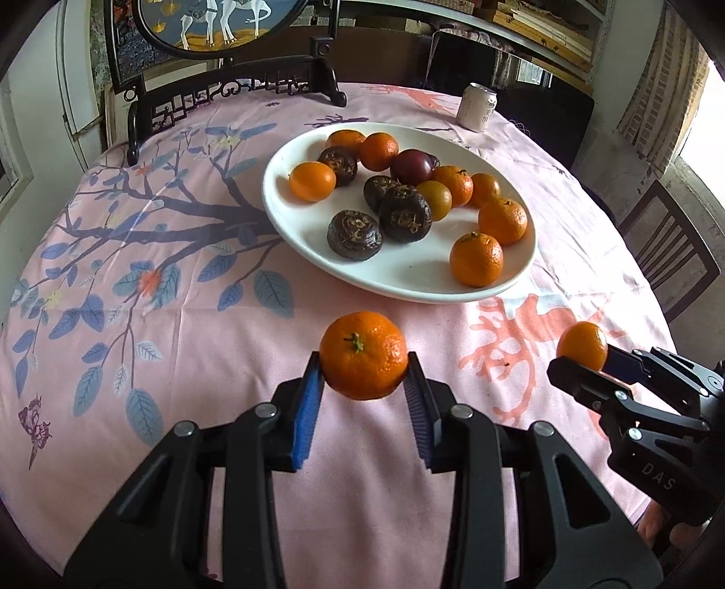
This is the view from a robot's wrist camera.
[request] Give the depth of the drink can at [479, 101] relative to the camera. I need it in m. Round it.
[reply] 0.38 meters
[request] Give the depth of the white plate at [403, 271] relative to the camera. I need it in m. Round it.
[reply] 0.20 meters
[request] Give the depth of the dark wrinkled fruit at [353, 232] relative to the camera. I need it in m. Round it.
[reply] 0.19 meters
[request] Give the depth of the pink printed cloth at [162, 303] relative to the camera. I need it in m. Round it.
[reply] 0.17 meters
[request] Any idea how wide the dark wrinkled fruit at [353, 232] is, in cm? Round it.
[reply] 4 centimeters
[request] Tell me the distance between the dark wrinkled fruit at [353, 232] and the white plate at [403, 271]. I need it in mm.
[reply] 47 millimeters
